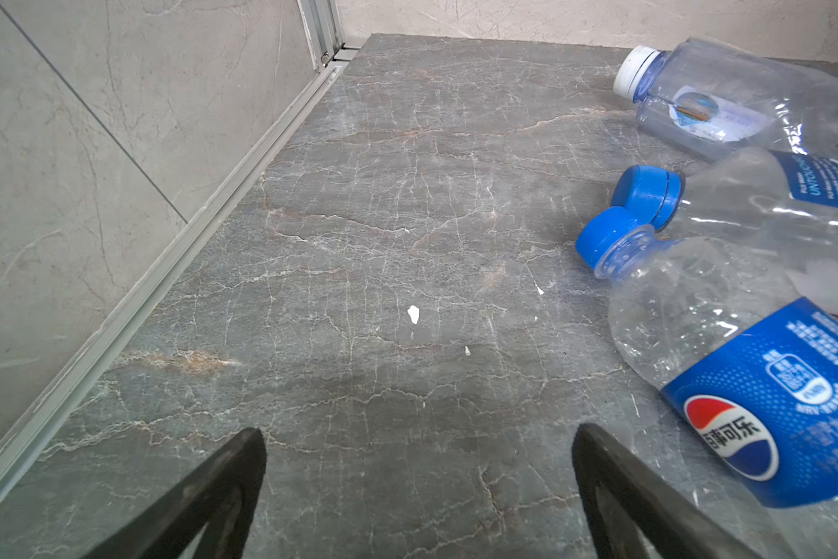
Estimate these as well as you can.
My hand camera: how far up or down to the blue-and-white label at <774, 398> from my aim? -> 0.6 cm up
Find the left/right offset of the blue-and-white label at <774, 398> relative to the tips of the gripper. -> 11.6 cm to the right
how far do I still have to push forward to be even with the blue-and-white label at <774, 398> -> about 1.2 cm
